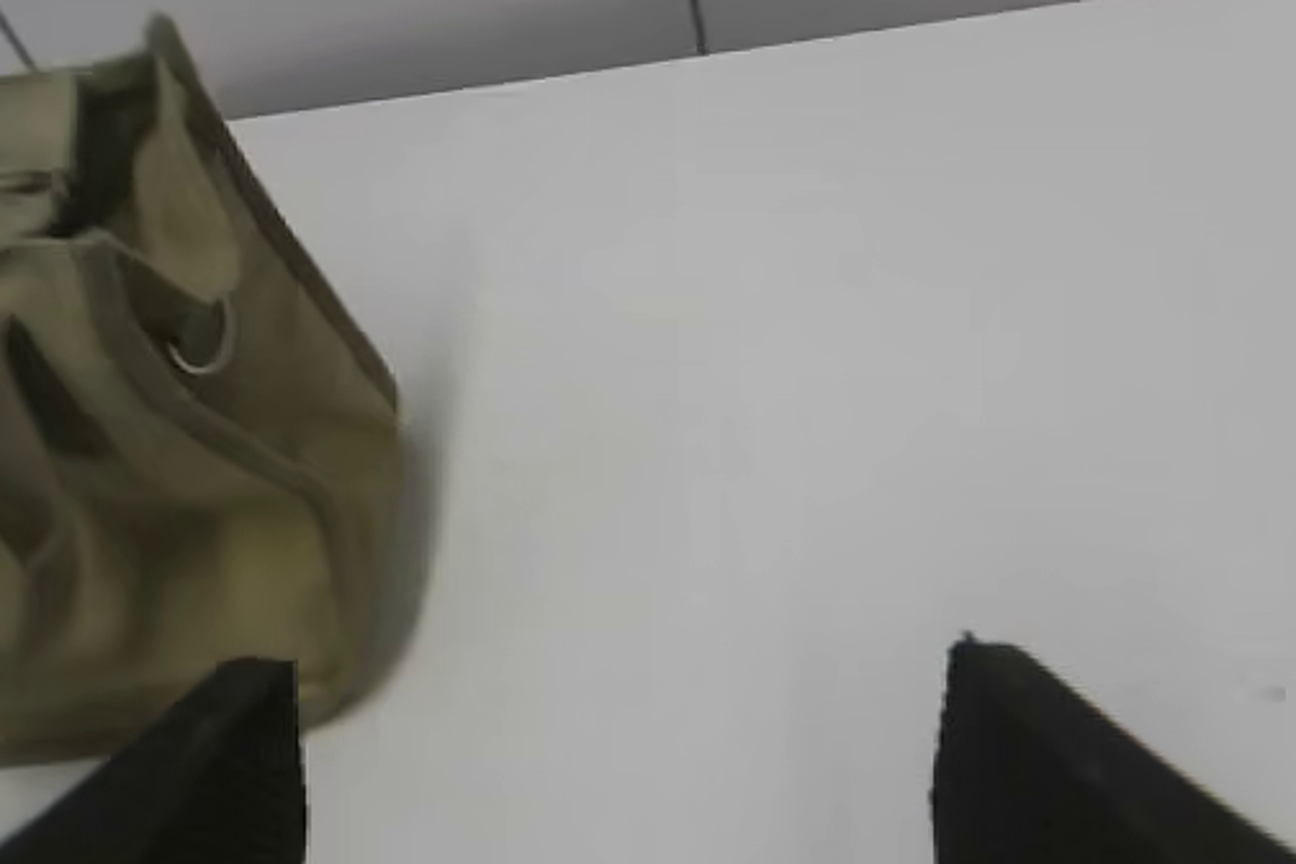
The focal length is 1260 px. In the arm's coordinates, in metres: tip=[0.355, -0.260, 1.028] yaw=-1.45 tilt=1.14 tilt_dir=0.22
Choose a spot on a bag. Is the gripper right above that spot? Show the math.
Bag: pixel (39, 435)
Going straight down, the gripper lands: below the picture
Gap right in the picture ≈ -0.190 m
Gap up in the picture ≈ 0.189 m
Picture right, in the arm's axes = (cos(yaw), sin(yaw)) = (cos(-1.45), sin(-1.45)) = (0.121, -0.993)
Picture up, in the arm's axes = (-sin(yaw), cos(yaw)) = (0.993, 0.121)
Move = gap right × picture right + gap up × picture up = -0.190 × (0.121, -0.993) + 0.189 × (0.993, 0.121) = (0.165, 0.212) m
New position = tip + move = (0.355, -0.260) + (0.165, 0.212) = (0.520, -0.048) m
Length of the move = √(0.165² + 0.212²) = 0.269 m
Lined up (within 0.02 m)? 0.269 ≥ 0.02, so no
